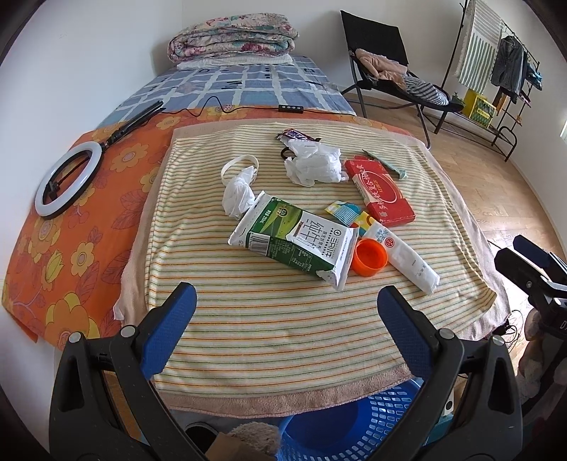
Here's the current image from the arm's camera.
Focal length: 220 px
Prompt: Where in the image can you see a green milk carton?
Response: <294, 238>

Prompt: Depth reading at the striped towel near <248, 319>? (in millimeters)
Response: 218 mm

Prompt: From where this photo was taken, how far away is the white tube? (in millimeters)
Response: 262 mm

